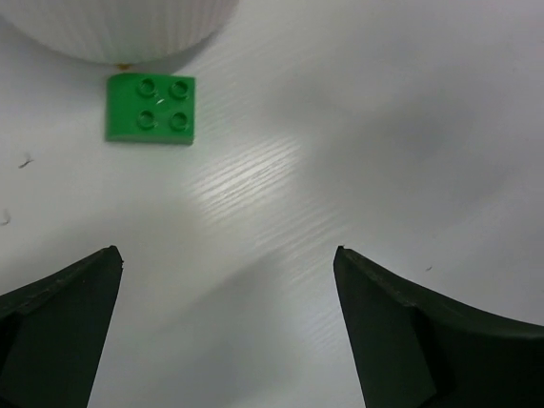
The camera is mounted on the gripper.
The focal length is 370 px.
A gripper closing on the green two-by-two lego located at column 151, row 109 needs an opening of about 4.6 centimeters.
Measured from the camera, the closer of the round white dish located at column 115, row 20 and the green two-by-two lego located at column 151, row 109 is the round white dish.
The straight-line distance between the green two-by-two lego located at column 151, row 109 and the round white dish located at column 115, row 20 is 5.4 centimeters.
